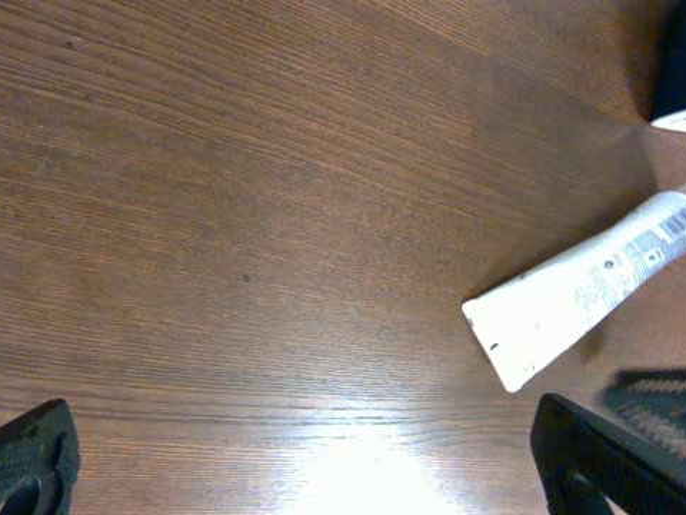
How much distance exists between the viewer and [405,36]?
0.29 m

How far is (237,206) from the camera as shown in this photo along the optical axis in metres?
0.26

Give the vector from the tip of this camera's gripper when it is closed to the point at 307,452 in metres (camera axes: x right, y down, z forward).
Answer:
(-0.015, 0.096, 0.212)

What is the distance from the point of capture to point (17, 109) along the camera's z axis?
211 mm

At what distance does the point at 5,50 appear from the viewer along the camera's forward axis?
0.674 feet

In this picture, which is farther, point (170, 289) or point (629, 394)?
point (629, 394)

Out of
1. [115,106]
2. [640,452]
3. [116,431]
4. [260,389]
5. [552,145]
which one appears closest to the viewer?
[640,452]

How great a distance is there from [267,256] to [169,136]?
0.285 feet

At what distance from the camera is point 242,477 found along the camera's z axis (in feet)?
0.95

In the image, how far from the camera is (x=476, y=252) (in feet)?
1.11

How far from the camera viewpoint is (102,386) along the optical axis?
0.25 metres

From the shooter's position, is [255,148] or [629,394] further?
[629,394]

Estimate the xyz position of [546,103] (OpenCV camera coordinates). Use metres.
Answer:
(0.146, -0.111, 0.345)

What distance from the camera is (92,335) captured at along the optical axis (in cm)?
24.0

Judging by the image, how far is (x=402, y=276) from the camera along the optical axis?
0.32 meters

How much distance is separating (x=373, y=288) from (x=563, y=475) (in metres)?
0.22

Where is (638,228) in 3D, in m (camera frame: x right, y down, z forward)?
(0.228, -0.023, 0.376)

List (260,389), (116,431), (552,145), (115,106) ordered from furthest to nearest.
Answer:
(552,145), (260,389), (116,431), (115,106)

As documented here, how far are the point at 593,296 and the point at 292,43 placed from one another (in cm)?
28.5

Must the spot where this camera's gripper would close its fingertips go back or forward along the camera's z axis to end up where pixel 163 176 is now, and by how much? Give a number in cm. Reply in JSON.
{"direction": "forward", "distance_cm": 14.8}

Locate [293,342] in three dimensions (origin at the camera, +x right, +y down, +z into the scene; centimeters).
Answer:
(-3.2, 5.3, 29.0)

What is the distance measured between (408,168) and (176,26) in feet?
0.52

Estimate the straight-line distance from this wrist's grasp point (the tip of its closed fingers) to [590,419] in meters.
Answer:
0.05

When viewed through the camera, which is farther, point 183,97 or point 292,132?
point 292,132

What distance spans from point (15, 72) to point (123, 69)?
49 mm

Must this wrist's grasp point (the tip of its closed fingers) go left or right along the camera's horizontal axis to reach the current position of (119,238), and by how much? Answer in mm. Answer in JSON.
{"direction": "left", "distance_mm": 111}

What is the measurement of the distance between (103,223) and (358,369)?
0.598 feet
